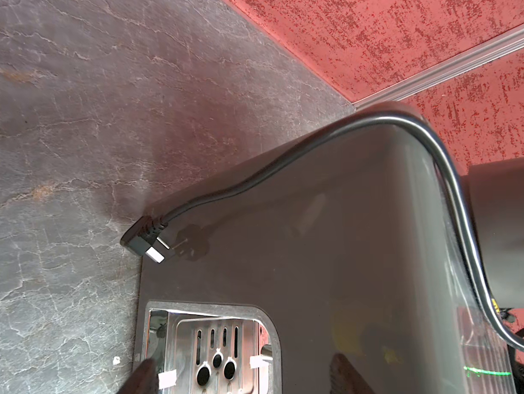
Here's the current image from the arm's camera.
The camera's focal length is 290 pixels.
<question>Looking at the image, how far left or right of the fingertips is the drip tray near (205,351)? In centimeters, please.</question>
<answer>Left by 4.0 cm.</answer>
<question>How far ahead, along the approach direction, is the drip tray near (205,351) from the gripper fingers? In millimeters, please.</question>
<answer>147 mm.</answer>
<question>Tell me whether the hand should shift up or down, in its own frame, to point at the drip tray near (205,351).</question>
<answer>Down.</answer>
